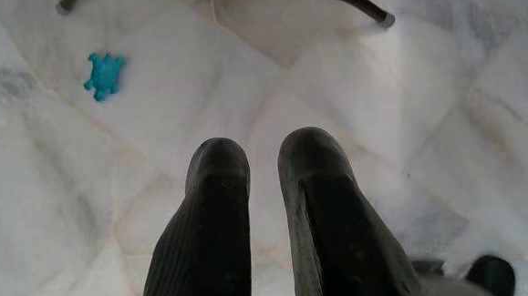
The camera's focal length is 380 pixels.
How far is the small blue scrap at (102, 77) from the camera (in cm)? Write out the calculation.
Actual size ≈ 9.3 cm
Edge pixels: (97, 100), (108, 54)
Apparent size = √((108 − 97)² + (100 − 54)²) = 47 px
Depth = focal length × actual size / apparent size = 380 × 9.3 / 47 = 75.2 cm
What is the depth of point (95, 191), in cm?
70.2
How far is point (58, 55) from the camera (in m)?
0.747
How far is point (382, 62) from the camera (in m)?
0.692
